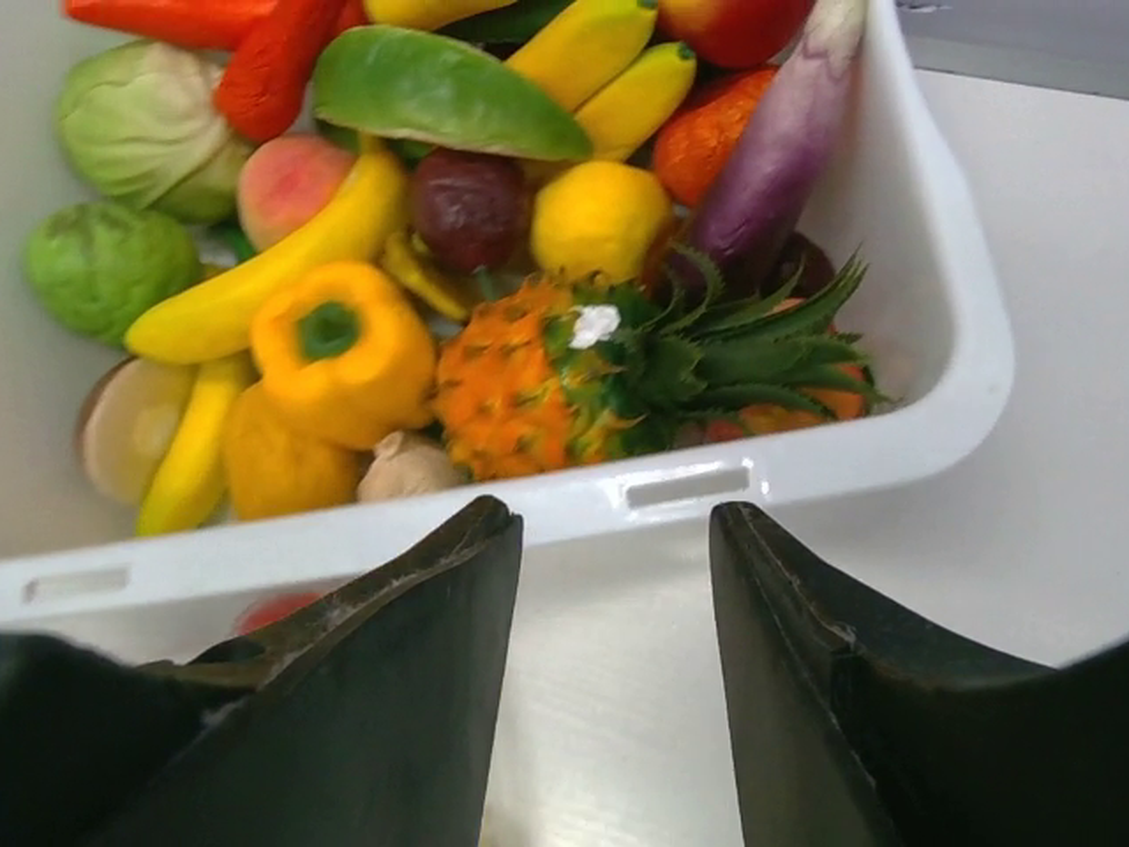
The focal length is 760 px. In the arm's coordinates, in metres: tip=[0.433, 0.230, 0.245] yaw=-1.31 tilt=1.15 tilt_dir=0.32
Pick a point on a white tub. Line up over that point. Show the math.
White tub: at (14, 537)
Going straight down, the gripper lands at: (674, 584)
Offset right in the image: about -0.284 m
Offset up in the image: about 0.015 m
Image right, in the arm's axes = (cos(yaw), sin(yaw)) = (cos(-1.31), sin(-1.31)) = (0.258, -0.966)
Image up, in the arm's axes = (-sin(yaw), cos(yaw)) = (0.966, 0.258)
Move = offset right * image right + offset up * image up = -0.284 * (0.258, -0.966) + 0.015 * (0.966, 0.258) = (-0.059, 0.278) m
New position = tip + move = (0.433, 0.230) + (-0.059, 0.278) = (0.374, 0.508) m
Distance to move = sqrt((-0.059)^2 + 0.278^2) = 0.284 m
Already lined up (within 0.02 m)? 0.284 >= 0.02, so no
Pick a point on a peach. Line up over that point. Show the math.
Peach: at (295, 172)
Going straight down, the gripper lands at: (674, 584)
Offset right in the image: about -0.181 m
Offset up in the image: about 0.195 m
Image right, in the arm's axes = (cos(yaw), sin(yaw)) = (cos(-1.31), sin(-1.31)) = (0.258, -0.966)
Image up, in the arm's axes = (-sin(yaw), cos(yaw)) = (0.966, 0.258)
Move = offset right * image right + offset up * image up = -0.181 * (0.258, -0.966) + 0.195 * (0.966, 0.258) = (0.142, 0.225) m
New position = tip + move = (0.433, 0.230) + (0.142, 0.225) = (0.575, 0.455) m
Distance to move = sqrt(0.142^2 + 0.225^2) = 0.266 m
Already lined up (within 0.02 m)? 0.266 >= 0.02, so no
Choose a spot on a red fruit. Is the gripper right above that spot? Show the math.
Red fruit: at (736, 34)
Going straight down, the gripper lands at: (674, 584)
Offset right in the image: about 0.034 m
Offset up in the image: about 0.221 m
Image right, in the arm's axes = (cos(yaw), sin(yaw)) = (cos(-1.31), sin(-1.31)) = (0.258, -0.966)
Image up, in the arm's axes = (-sin(yaw), cos(yaw)) = (0.966, 0.258)
Move = offset right * image right + offset up * image up = 0.034 * (0.258, -0.966) + 0.221 * (0.966, 0.258) = (0.222, 0.024) m
New position = tip + move = (0.433, 0.230) + (0.222, 0.024) = (0.655, 0.254) m
Distance to move = sqrt(0.222^2 + 0.024^2) = 0.223 m
Lined up (within 0.02 m)? 0.223 >= 0.02, so no
